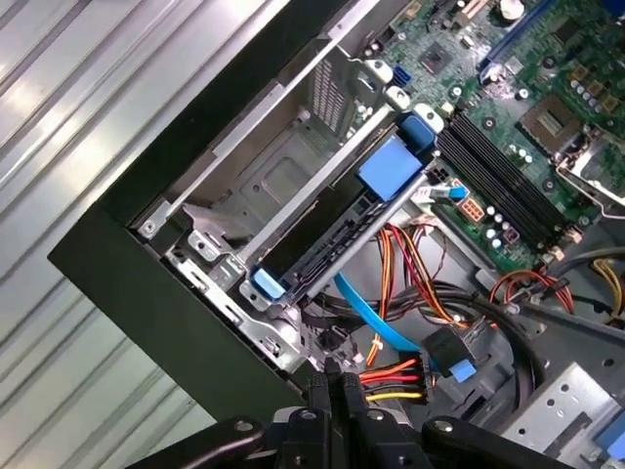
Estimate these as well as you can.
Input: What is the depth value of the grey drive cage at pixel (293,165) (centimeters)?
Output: 34.9
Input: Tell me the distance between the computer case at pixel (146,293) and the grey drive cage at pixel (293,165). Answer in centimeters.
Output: 20.3
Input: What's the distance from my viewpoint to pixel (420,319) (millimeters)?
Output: 353
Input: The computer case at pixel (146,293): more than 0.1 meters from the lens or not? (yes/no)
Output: yes
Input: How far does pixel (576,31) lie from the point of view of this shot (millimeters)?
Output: 333
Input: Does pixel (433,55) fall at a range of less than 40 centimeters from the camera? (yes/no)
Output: yes
